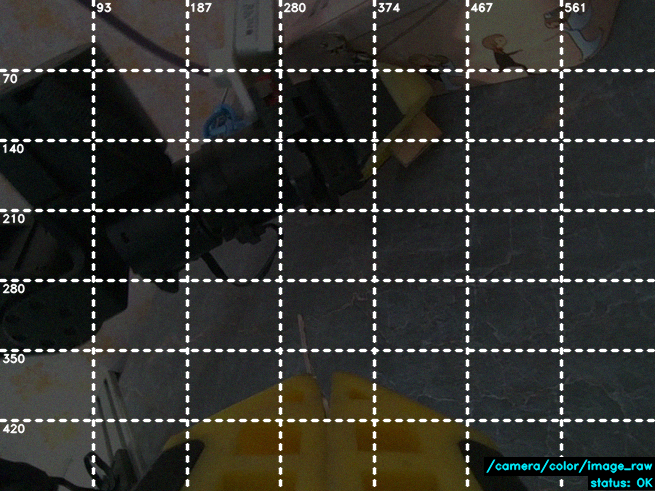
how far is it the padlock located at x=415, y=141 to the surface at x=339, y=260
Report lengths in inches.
3.9

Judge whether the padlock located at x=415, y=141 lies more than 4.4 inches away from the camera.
yes

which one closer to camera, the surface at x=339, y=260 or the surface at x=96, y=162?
surface at x=96, y=162

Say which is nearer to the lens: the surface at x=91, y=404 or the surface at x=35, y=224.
surface at x=35, y=224

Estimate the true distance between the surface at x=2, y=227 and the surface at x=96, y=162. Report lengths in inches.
3.4

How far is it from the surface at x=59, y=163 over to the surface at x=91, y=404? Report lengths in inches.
24.4

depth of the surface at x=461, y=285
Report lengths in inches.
8.2

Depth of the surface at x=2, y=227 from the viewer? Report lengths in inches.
8.8

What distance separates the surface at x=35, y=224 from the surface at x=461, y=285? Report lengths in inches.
9.2

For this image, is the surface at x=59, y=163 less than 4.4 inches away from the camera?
no

